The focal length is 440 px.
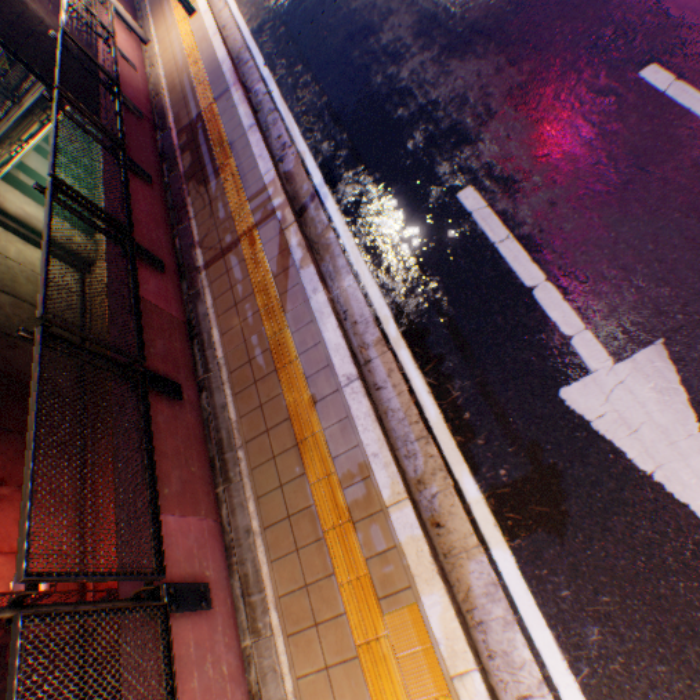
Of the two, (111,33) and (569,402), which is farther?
(111,33)

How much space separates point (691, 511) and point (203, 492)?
4433mm

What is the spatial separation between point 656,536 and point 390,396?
2.50 meters

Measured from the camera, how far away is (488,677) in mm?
3360

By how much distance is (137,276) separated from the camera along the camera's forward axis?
5614 mm

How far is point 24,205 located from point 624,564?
953 inches

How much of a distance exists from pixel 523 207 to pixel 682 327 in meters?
1.99

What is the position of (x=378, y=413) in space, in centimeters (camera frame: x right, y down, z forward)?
(30, 69, 472)

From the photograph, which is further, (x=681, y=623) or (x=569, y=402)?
(x=569, y=402)

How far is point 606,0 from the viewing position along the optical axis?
222 inches

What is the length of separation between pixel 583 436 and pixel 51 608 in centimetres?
425

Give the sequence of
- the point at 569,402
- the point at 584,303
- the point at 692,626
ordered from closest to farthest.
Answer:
the point at 692,626 → the point at 569,402 → the point at 584,303

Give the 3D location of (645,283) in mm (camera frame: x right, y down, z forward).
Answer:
(2615, -572, 4098)

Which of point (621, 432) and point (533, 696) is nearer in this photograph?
point (533, 696)

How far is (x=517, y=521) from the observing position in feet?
12.3

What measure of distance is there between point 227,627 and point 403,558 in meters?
1.88

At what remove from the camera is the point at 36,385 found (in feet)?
11.3

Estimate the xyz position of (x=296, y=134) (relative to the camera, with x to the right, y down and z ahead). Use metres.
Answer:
(-0.92, -3.57, 7.57)

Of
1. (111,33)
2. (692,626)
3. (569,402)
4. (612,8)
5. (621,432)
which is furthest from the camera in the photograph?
(111,33)

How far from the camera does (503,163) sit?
5.36m

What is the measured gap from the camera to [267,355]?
5.57 meters

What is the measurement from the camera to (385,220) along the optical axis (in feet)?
19.2

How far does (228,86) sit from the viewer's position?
352 inches
